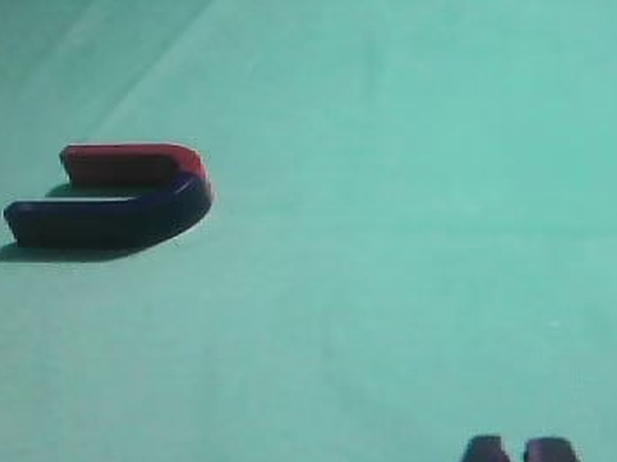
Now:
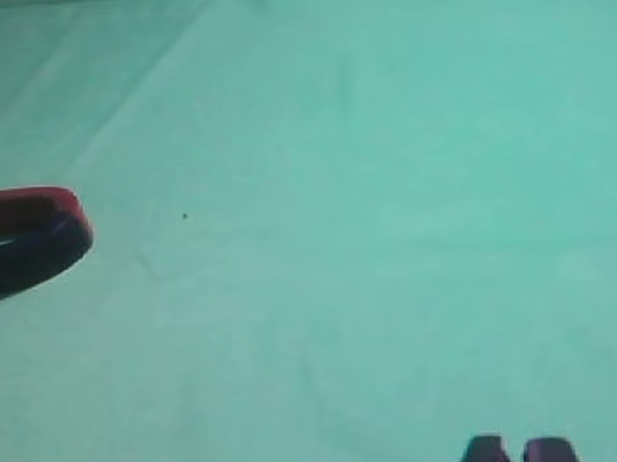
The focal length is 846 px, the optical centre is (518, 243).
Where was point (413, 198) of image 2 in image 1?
[436, 179]
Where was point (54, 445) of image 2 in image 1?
[75, 408]
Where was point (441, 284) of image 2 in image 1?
[462, 267]
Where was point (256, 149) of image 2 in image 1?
[281, 123]
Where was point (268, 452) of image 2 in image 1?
[286, 425]
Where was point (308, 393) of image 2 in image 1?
[327, 369]
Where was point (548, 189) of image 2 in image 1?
[572, 176]
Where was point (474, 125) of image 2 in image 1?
[499, 108]
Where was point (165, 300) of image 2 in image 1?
[187, 269]
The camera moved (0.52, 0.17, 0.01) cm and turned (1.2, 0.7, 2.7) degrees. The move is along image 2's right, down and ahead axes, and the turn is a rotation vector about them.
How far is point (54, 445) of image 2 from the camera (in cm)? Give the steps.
In image 1: (75, 408)
Lens distortion: small
Without the rotation = (75, 408) rotated by (-1.2, -0.7, -2.7) degrees = (68, 449)
Parallax in x = 68 - 54 = 14 px
Pixels from centre = 68 - 518 = -450 px
Depth = (focal length × move right - pixels from centre × move ahead) / parallax = (846 × 0.52 - (-450) × 0.01) / 14 = (439.92 - (-4.5)) / 14 = 444.42 / 14 = 31.7 cm
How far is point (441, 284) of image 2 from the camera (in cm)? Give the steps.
In image 1: (462, 267)
Lens distortion: small
Without the rotation = (462, 267) rotated by (-1.2, -0.7, -2.7) degrees = (453, 288)
Parallax in x = 453 - 441 = 12 px
Pixels from centre = 453 - 518 = -65 px
Depth = (focal length × move right - pixels from centre × move ahead) / parallax = (846 × 0.52 - (-65) × 0.01) / 12 = (439.92 - (-0.65)) / 12 = 440.57 / 12 = 36.7 cm
